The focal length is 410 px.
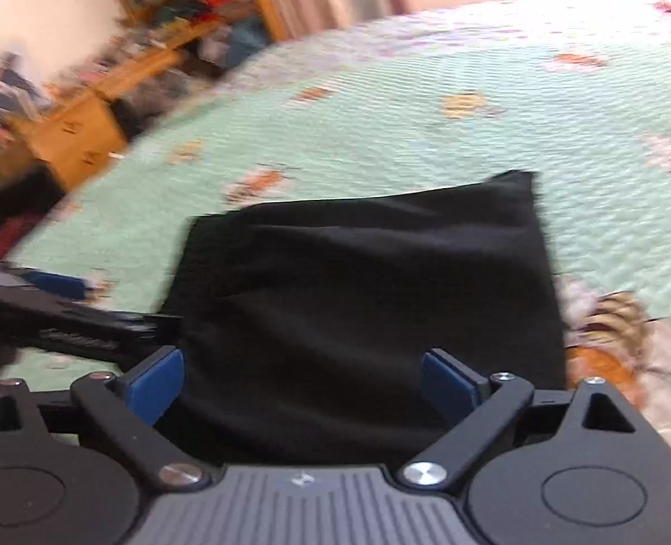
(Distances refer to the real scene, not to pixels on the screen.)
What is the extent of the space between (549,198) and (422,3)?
2.23 meters

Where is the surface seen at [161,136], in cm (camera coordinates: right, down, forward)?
(-45.4, -35.7, 98.7)

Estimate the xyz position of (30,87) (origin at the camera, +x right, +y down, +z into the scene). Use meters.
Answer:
(-1.527, -0.933, 1.531)

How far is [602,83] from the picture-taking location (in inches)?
19.42

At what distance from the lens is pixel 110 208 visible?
70.8 cm

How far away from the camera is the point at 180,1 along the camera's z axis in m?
1.99

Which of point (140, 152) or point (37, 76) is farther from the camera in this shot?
point (37, 76)

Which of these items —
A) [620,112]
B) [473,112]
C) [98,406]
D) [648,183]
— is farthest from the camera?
[473,112]

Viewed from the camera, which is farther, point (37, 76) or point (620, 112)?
point (37, 76)

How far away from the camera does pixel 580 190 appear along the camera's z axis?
34.2 centimetres

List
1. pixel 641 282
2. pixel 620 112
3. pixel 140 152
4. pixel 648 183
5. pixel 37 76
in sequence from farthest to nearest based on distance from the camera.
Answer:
pixel 37 76
pixel 140 152
pixel 620 112
pixel 648 183
pixel 641 282

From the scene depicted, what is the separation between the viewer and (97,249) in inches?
23.03

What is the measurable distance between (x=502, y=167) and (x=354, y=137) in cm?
24.6

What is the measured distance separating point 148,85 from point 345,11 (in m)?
1.24

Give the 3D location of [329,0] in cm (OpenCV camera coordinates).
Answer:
(-0.6, -150.5, 195.8)

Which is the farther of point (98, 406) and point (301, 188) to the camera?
point (301, 188)

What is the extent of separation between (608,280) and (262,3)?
2.30m

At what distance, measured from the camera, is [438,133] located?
51.4 centimetres

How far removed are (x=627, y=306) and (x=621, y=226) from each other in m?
0.09

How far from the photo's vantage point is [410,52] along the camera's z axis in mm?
881

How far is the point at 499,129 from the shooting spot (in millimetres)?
476

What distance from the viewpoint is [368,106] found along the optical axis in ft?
2.20

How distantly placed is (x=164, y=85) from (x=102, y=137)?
86.3 cm
